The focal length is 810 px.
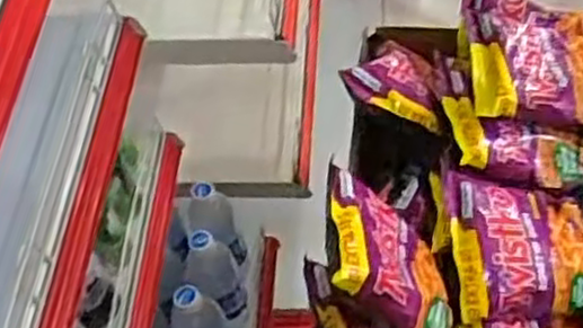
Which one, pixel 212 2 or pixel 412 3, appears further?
pixel 412 3

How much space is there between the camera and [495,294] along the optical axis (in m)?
0.78

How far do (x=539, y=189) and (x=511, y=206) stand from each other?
65mm

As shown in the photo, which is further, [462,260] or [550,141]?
[550,141]

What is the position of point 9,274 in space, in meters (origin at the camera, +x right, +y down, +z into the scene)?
(-0.232, 0.091, 0.681)

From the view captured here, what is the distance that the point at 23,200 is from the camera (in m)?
0.71

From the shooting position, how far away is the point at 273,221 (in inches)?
50.94

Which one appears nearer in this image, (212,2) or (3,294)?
(3,294)

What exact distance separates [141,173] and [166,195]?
4.7 centimetres

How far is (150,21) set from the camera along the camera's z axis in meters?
1.16

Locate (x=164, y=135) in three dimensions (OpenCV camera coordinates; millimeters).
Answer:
(-158, -35, 1016)

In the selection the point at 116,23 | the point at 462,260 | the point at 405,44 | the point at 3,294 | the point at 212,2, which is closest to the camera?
the point at 3,294

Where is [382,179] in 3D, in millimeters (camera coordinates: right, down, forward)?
(107, 19, 945)

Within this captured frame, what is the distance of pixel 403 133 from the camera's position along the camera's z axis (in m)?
0.91

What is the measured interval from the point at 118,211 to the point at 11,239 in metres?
0.24

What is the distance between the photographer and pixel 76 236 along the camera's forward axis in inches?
29.58

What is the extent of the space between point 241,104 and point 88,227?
63.4 centimetres

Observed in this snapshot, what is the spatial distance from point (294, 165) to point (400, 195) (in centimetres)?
40.3

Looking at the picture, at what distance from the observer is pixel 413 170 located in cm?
84.7

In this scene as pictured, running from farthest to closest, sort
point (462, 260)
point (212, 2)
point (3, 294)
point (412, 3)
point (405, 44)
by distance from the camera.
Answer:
1. point (412, 3)
2. point (212, 2)
3. point (405, 44)
4. point (462, 260)
5. point (3, 294)

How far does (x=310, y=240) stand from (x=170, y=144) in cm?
38.6

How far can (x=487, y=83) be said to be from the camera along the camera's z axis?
863mm

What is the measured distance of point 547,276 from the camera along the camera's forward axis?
30.66 inches
